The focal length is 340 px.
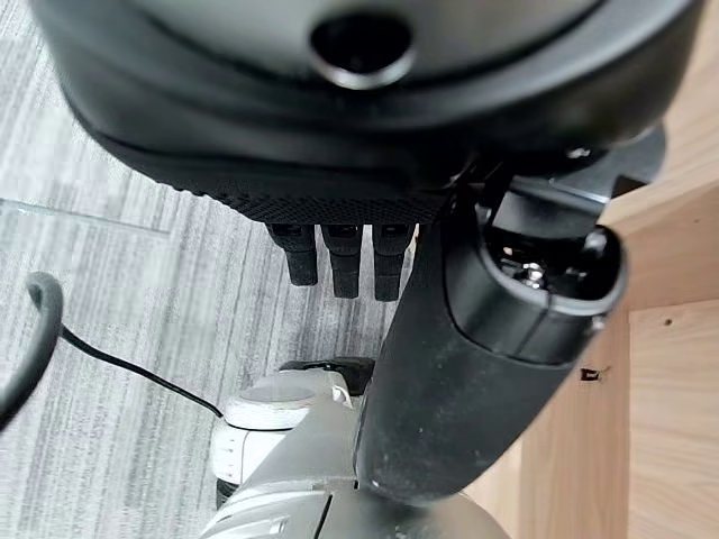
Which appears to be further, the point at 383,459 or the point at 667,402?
the point at 667,402

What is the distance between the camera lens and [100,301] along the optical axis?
0.520 m

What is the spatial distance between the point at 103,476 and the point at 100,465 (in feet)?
0.055

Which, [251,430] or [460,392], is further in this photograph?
[251,430]

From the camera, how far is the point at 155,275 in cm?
54.4

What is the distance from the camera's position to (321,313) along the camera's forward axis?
60.5 cm

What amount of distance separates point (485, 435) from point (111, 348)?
24.26 inches

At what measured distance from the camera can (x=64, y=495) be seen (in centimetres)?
47.5

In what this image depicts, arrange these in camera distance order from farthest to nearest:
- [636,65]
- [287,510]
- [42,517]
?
1. [42,517]
2. [287,510]
3. [636,65]

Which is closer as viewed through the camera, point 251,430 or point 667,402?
point 251,430

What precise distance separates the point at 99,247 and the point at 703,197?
745 millimetres

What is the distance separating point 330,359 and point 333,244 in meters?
0.466

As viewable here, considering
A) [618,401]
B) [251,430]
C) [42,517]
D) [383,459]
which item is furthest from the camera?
[618,401]

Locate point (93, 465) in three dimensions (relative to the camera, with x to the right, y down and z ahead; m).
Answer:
(-0.409, 0.266, 0.490)

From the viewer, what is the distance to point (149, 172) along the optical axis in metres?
0.061

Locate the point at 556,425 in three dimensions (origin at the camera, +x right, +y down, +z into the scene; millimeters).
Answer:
(323, 255, 609)

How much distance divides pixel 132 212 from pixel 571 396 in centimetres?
81.7

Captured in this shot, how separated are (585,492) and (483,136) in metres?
0.771

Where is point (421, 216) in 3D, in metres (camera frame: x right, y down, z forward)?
(0.011, -0.016, 0.084)

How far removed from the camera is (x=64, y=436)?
485 millimetres

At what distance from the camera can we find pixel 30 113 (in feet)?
1.715

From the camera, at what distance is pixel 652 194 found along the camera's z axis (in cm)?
30.2

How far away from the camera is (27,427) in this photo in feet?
1.555
